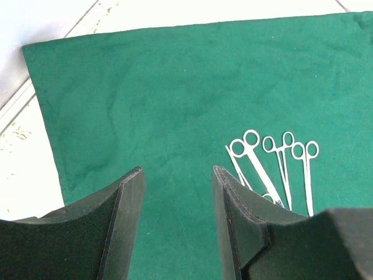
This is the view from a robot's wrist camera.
Right now, the cloth @ x=146, y=87 is 199 millimeters from the gripper tips.
